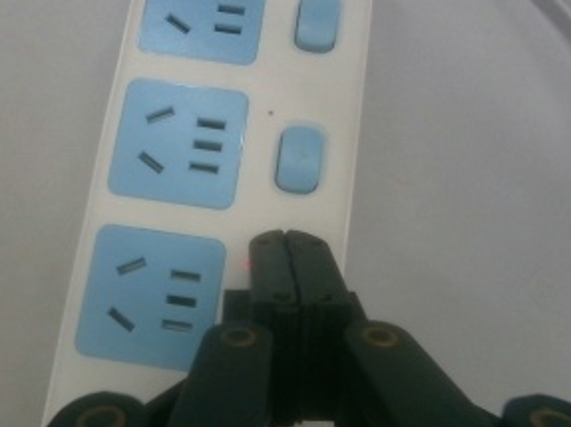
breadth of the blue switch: 12 millimeters.
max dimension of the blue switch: 19 millimeters.
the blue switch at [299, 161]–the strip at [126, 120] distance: 49 millimeters.
